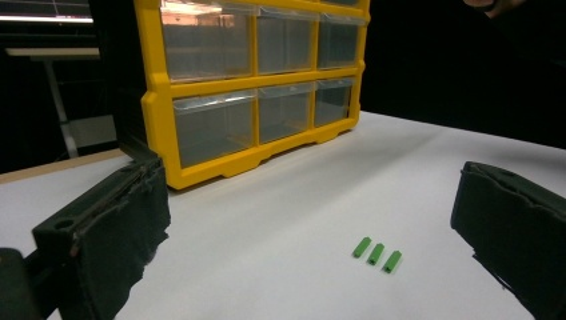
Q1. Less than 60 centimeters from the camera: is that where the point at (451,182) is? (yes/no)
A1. Yes

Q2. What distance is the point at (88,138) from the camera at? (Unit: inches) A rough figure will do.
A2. 60 inches

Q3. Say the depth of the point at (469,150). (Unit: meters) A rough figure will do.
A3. 0.48 meters

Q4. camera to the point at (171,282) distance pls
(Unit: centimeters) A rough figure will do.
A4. 21 centimeters

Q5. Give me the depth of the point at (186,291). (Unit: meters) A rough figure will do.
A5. 0.20 meters

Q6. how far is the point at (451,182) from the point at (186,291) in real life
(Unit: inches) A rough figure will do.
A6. 13 inches

